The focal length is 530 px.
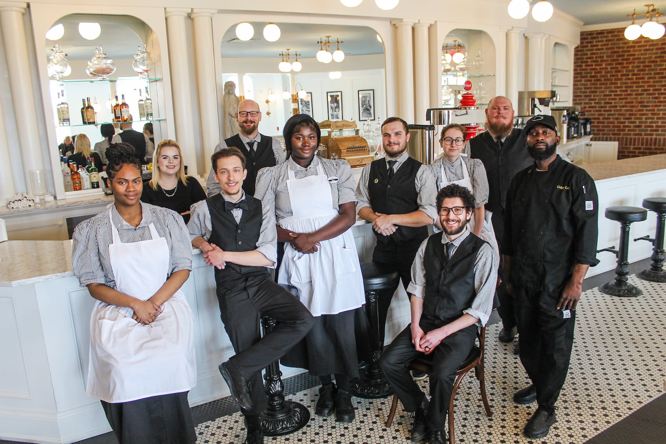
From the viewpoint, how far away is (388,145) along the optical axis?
2896 millimetres

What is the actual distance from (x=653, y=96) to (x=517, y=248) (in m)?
8.25

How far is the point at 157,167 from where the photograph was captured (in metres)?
3.13

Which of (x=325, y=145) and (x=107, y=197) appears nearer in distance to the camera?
(x=107, y=197)

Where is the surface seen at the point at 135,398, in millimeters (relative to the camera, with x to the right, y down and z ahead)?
(-810, 724, 2150)

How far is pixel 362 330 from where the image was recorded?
2.88 m

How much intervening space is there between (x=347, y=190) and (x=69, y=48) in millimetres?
3090

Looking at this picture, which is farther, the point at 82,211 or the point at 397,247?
the point at 82,211

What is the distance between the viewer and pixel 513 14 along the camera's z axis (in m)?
4.75

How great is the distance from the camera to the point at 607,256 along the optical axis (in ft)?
16.5

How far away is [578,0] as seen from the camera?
7145 mm

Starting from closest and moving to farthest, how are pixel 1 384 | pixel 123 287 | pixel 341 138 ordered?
pixel 123 287 → pixel 1 384 → pixel 341 138

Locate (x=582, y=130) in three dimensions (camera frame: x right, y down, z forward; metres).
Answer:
(4.27, -1.57, 8.99)

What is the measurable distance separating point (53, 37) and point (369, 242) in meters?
3.14

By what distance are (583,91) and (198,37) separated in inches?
309

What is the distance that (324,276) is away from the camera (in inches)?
106

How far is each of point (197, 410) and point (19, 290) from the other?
1095mm

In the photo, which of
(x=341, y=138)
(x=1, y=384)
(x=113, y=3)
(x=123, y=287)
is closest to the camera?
(x=123, y=287)

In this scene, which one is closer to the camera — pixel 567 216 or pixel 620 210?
pixel 567 216

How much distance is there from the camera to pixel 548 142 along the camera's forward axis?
8.07ft

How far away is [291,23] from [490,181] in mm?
2784

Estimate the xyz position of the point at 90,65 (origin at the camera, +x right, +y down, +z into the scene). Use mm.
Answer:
(-2074, -1341, 4504)

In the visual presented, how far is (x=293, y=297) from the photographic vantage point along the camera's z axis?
8.33 ft
